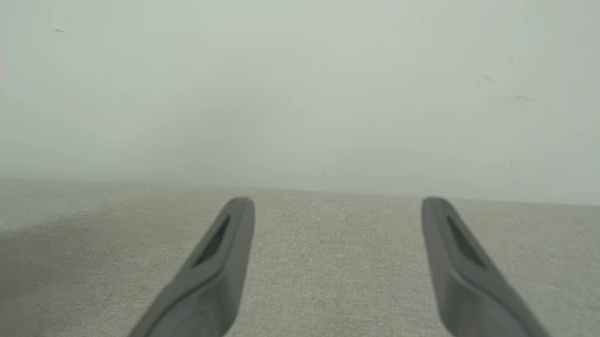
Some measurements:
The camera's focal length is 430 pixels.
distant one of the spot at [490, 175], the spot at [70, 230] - the spot at [490, 175]
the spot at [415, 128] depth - 0.590 m
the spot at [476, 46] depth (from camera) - 0.529 m
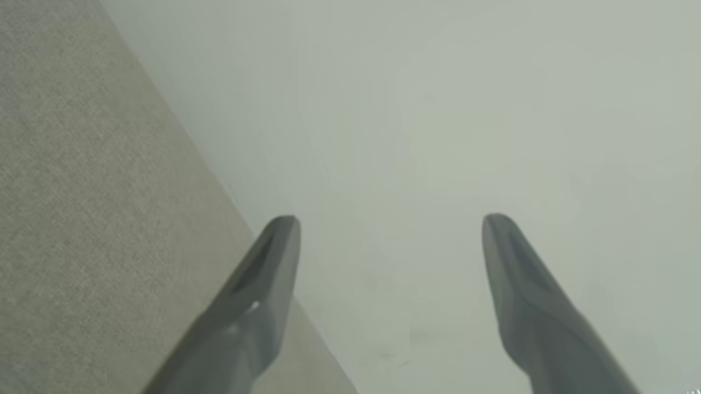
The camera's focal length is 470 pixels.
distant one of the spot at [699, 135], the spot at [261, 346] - the spot at [699, 135]
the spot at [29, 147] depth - 0.252 m
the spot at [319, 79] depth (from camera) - 0.600 m
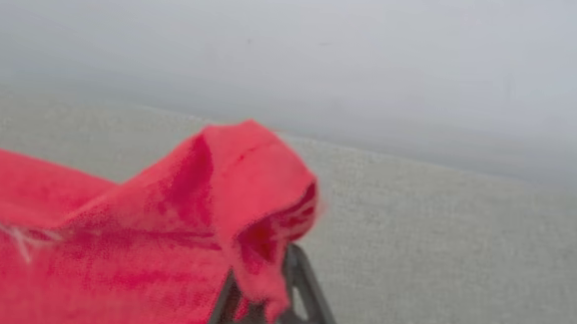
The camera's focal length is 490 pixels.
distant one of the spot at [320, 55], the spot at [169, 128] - the spot at [320, 55]
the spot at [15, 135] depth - 0.347 m
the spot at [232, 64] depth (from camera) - 0.478 m
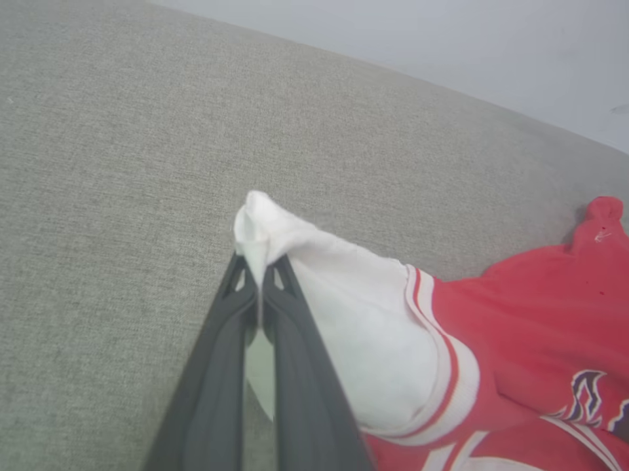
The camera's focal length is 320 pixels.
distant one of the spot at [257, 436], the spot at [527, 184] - the spot at [527, 184]
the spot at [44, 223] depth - 0.152 m
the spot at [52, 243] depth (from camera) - 0.149 m
